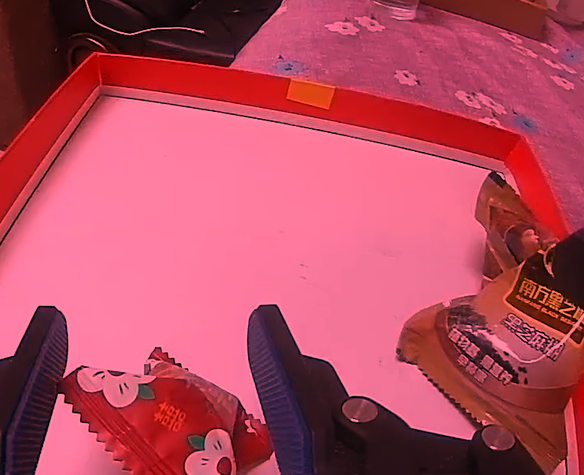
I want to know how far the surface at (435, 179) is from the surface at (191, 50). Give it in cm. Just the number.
94.2
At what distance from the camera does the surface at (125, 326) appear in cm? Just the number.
17.0
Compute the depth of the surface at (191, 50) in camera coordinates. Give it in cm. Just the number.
105.7
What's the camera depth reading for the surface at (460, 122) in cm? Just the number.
26.4
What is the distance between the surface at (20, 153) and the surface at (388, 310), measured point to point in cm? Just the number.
17.3
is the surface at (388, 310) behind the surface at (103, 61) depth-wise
no
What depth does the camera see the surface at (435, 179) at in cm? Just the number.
26.2
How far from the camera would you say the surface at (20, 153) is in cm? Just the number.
18.9
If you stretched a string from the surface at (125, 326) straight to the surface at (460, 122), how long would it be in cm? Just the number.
20.8
